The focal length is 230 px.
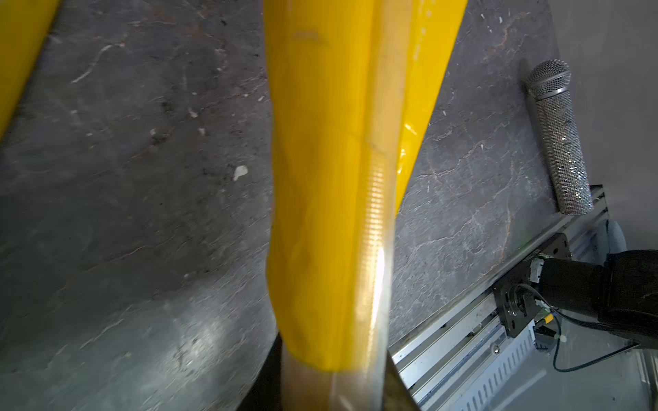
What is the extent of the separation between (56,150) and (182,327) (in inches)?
5.07

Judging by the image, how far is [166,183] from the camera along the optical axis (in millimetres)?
161

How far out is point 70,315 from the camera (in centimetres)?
13.6

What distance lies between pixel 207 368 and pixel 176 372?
19 mm

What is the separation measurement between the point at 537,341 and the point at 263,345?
40.2 cm

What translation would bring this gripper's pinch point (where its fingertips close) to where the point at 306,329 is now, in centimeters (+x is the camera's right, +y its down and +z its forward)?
(-0.4, -2.1, -4.0)

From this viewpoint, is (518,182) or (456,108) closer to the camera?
(456,108)

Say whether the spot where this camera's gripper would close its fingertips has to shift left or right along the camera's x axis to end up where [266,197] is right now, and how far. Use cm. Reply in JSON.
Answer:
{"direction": "left", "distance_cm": 5.0}

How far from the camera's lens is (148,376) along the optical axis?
0.149 metres

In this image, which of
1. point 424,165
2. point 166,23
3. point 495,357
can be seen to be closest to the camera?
point 166,23

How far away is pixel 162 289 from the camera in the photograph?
6.12 inches

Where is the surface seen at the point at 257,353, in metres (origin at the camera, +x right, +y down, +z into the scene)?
(-0.055, 0.114, 0.177)

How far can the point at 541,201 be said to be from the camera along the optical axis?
14.76 inches

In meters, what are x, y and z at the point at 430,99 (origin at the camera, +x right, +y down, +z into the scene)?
(0.030, -0.027, 0.068)

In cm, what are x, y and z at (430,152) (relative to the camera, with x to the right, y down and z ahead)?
(12.2, -4.8, 27.3)

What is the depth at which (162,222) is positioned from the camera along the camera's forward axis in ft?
0.519

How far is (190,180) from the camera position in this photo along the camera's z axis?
167 mm

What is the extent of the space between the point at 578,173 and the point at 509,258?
181 millimetres

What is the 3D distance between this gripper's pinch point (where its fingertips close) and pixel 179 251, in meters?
0.124

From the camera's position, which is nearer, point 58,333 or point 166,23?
point 58,333

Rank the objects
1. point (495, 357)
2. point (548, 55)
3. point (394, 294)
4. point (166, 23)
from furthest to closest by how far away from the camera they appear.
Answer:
point (548, 55) → point (495, 357) → point (394, 294) → point (166, 23)

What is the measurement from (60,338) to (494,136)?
0.469 meters

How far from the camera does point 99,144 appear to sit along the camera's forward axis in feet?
0.482

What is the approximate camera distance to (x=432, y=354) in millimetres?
254

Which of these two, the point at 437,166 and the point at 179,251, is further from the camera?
the point at 437,166

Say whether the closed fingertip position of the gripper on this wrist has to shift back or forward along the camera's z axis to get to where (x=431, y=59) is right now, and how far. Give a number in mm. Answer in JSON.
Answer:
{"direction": "back", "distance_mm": 31}

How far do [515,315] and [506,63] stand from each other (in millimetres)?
349
